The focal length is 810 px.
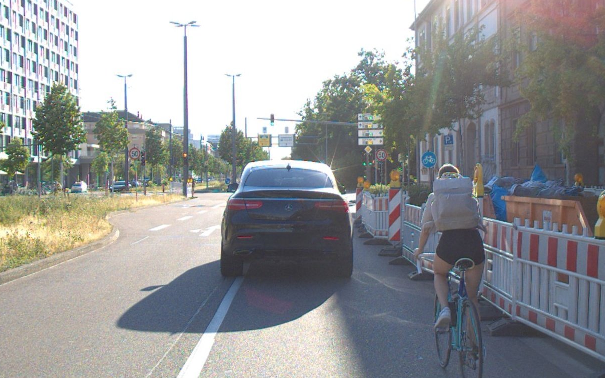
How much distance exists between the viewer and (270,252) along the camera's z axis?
1093 centimetres

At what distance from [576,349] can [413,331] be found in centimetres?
159

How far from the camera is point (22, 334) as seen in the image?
7857 mm

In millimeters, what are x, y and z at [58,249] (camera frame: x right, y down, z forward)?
(-4500, 1058, 15101)

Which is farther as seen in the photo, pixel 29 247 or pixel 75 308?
pixel 29 247

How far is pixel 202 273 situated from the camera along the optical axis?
12.7 meters

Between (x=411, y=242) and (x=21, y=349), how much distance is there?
802 centimetres

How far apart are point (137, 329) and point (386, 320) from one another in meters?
2.58

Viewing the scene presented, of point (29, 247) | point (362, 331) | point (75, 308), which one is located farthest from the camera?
point (29, 247)

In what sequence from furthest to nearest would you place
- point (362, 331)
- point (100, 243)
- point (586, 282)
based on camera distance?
1. point (100, 243)
2. point (362, 331)
3. point (586, 282)

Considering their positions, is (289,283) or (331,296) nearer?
(331,296)

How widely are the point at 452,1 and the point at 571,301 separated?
43.0 m

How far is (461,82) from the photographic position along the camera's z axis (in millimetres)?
27566

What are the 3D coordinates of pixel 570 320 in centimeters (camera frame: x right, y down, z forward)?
(233, 109, 693)

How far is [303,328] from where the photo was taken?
26.8 feet

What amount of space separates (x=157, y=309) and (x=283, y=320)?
1.60 m

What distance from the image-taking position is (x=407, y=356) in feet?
22.6

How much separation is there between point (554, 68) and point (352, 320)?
33.7 feet

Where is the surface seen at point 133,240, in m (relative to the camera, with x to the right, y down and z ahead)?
(-3.95, 1.14, 19.11)

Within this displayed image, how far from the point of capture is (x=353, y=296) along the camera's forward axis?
10315 mm

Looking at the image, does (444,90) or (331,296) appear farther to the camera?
(444,90)

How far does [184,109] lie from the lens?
5963cm

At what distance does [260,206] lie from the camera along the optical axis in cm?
1130
